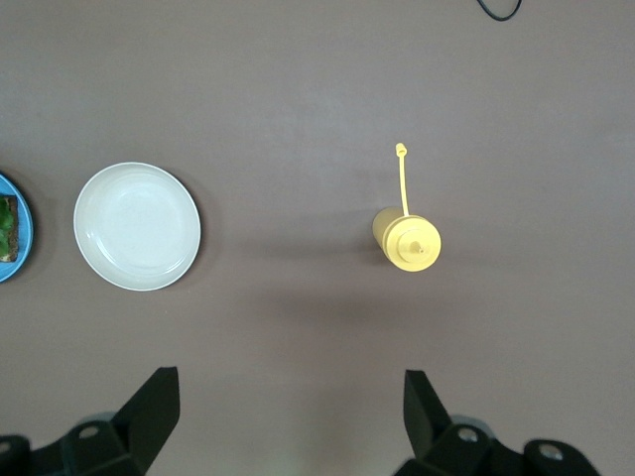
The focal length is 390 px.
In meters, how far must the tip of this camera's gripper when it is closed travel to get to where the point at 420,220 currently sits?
0.301

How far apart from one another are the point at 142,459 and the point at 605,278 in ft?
2.253

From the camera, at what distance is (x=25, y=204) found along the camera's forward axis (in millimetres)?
588

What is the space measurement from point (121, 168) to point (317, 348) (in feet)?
1.359

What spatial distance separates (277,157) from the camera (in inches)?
22.93

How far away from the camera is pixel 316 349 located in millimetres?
627

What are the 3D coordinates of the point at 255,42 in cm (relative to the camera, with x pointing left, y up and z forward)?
(9.4, 28.9, 55.9)

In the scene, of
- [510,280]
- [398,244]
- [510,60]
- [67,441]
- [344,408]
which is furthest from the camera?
[344,408]

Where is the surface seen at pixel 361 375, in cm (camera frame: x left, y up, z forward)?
(-6.9, -22.4, 63.1)

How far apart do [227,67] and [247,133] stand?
0.099 meters

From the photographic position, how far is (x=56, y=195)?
0.605m

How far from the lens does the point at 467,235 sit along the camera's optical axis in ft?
1.932

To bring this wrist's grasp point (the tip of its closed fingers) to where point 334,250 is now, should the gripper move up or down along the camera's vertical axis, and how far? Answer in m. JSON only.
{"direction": "up", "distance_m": 0.043}

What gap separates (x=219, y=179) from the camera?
23.26 inches

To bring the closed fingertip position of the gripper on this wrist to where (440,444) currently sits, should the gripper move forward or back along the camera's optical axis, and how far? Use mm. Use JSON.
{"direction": "back", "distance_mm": 62}

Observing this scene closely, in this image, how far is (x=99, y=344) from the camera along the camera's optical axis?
2.103ft

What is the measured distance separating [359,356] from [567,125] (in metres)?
0.471

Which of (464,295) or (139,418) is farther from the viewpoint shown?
(464,295)

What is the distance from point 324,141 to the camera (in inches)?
22.68

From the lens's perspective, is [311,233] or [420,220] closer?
[420,220]

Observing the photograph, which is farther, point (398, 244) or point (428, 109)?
point (428, 109)

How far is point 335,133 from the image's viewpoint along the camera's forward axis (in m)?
0.574

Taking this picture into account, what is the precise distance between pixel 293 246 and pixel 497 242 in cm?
31.6

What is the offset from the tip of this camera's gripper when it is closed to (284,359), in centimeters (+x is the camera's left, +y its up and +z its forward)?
(4.8, -13.8, 46.8)

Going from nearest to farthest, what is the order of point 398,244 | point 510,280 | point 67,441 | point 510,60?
1. point 67,441
2. point 398,244
3. point 510,60
4. point 510,280

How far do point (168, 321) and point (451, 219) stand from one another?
483mm

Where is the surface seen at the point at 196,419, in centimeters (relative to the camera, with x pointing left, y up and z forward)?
(21.1, -31.0, 65.6)
